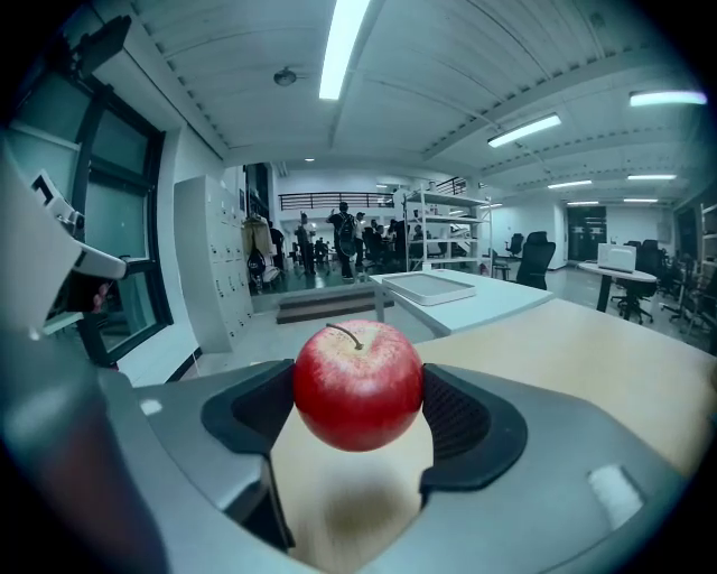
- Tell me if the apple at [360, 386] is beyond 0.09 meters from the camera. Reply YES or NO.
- NO.
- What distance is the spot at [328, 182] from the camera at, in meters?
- It's 4.955 meters away.
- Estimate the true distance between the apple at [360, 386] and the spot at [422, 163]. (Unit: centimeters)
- approx 405.3 centimeters
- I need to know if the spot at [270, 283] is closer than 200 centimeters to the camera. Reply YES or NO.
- NO.
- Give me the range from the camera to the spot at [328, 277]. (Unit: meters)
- 3.772 meters from the camera.
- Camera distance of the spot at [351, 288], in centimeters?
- 302.7 centimeters from the camera.
